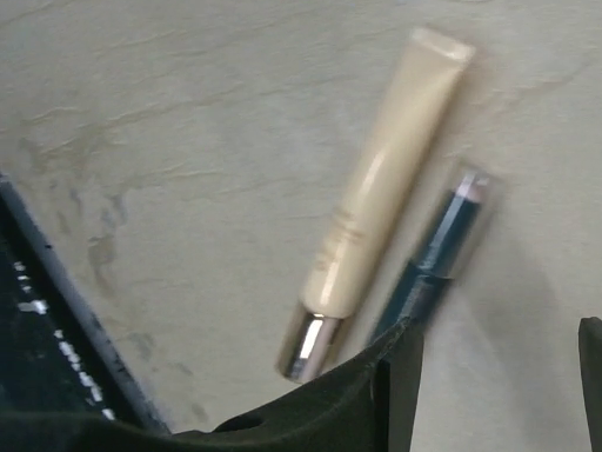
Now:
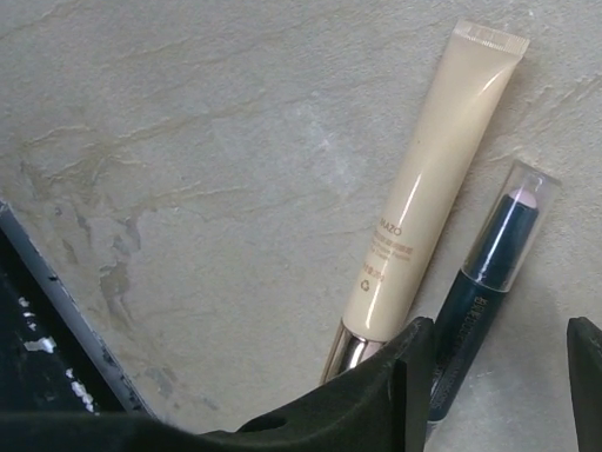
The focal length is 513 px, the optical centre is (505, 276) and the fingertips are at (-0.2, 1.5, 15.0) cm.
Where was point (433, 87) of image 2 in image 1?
[390, 88]
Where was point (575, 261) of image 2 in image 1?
[518, 254]
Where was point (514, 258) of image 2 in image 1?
[457, 248]
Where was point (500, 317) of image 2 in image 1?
[446, 301]
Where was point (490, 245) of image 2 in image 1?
[437, 236]
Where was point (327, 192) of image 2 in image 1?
[294, 179]
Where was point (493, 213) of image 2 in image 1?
[437, 207]
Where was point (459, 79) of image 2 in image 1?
[412, 81]
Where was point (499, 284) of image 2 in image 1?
[444, 271]
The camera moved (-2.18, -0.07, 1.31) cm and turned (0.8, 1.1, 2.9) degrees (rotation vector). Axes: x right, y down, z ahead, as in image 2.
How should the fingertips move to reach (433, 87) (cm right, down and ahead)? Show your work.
In image 1: (390, 88)
Lens distortion: small
Without the rotation = (390, 88) rotated by (-0.8, -1.1, -2.9) degrees = (371, 102)
Parallax in x = 371 − 433 = -62 px
Pixels from centre = 371 − 505 = -134 px
Depth = (focal length × move right − pixels from centre × move ahead) ÷ parallax = (513 × (-2.18) − (-134) × 1.31) ÷ (-62) = (-1118.34 − (-175.54)) ÷ (-62) = -942.8 ÷ (-62) = 15.2 cm
Right of the camera = (x − centre x) × depth ÷ focal length = (433 − 505) × 15.2 ÷ 513 = -2.1 cm
Down from the camera = (y − centre y) × depth ÷ focal length = (87 − 276) × 15.2 ÷ 513 = -5.6 cm
From the fingertips = (right, down, depth) − fingertips = (-2.1, -5.6, 15.2) − (-0.2, 1.5, 15.0) = (-1.9, -7.1, 0.2) cm
Would closing now pinch that exact spot? no
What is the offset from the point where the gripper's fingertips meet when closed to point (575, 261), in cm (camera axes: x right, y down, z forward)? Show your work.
In image 1: (518, 254)
Lens distortion: small
Without the rotation = (518, 254) rotated by (-0.8, -1.1, -2.9) degrees = (507, 261)
Parallax in x = 507 − 575 = -68 px
Pixels from centre = 507 − 505 = 2 px
Depth = (focal length × move right − pixels from centre × move ahead) ÷ parallax = (513 × (-2.18) − 2 × 1.31) ÷ (-68) = (-1118.34 − 2.62) ÷ (-68) = -1120.96 ÷ (-68) = 16.5 cm
Right of the camera = (x − centre x) × depth ÷ focal length = (575 − 505) × 16.5 ÷ 513 = 2.3 cm
Down from the camera = (y − centre y) × depth ÷ focal length = (261 − 276) × 16.5 ÷ 513 = -0.5 cm
From the fingertips = (right, down, depth) − fingertips = (2.3, -0.5, 16.5) − (-0.2, 1.5, 15.0) = (2.5, -2.0, 1.5) cm
Would closing now pinch that exact spot? no
